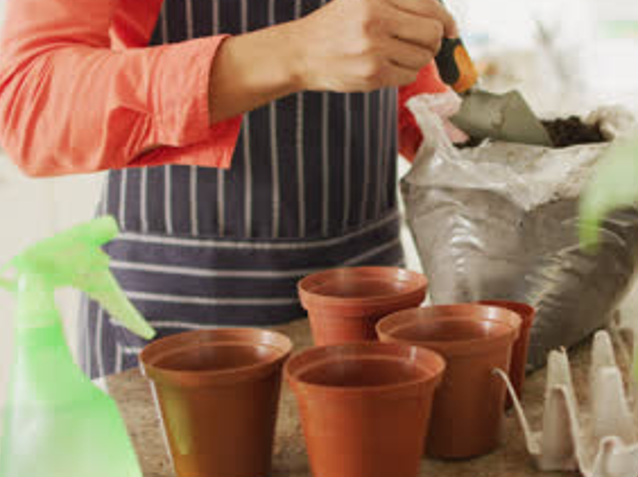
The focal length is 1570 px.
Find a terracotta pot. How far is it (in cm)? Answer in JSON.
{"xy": [365, 421], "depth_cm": 112.4}
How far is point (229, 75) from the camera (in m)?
1.451
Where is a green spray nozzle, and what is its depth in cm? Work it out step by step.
Location: (78, 270)
Edge pixels: (26, 249), (154, 331)
Apparent span = √((154 - 26)² + (331 - 249)²) = 152 px
Actual span ≈ 11.5 cm
Distance = focal length × actual span / apparent span = 1570 × 11.5 / 152 = 118.8 cm
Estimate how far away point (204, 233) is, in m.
1.699
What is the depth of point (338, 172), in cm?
175.8
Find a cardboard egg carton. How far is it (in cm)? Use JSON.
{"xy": [607, 423], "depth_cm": 121.1}
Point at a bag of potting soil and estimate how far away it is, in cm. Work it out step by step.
Location: (521, 224)
Edge pixels: (408, 105), (618, 304)
Apparent span = √((618 - 408)² + (304 - 105)²) = 289 px
Actual span ≈ 27.0 cm
Distance = focal length × actual span / apparent span = 1570 × 27.0 / 289 = 146.7 cm
